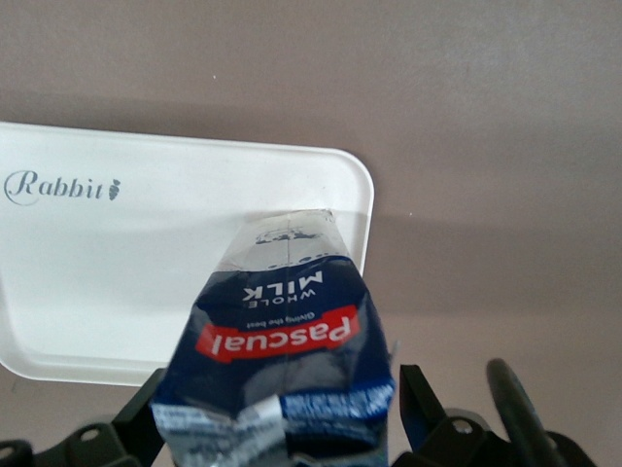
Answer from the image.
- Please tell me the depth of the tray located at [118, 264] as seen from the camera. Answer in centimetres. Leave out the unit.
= 29.2
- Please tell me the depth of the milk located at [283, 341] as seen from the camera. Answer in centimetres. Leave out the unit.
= 11.9
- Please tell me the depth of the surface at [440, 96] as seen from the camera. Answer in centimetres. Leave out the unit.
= 26.0
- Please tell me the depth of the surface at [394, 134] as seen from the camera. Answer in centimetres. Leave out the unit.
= 26.9
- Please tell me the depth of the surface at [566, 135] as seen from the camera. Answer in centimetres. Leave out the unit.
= 27.0
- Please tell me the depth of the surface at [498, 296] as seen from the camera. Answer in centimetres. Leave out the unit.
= 31.7
